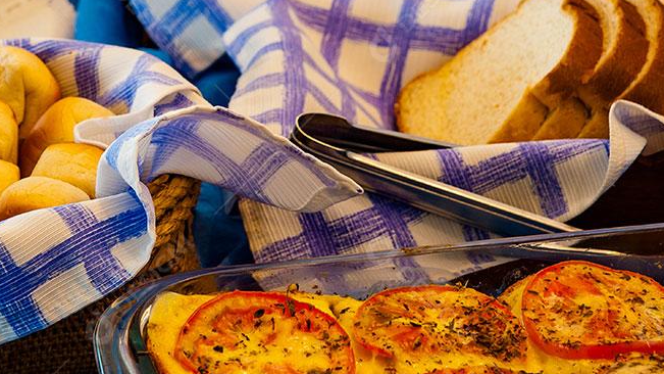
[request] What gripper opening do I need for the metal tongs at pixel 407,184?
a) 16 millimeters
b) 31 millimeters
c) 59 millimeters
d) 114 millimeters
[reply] b)
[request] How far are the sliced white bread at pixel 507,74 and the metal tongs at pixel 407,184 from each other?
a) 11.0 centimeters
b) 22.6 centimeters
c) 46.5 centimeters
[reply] a)
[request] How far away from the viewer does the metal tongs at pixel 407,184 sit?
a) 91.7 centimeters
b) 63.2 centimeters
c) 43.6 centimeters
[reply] a)
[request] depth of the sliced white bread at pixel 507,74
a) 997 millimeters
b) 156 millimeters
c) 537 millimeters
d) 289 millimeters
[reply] a)
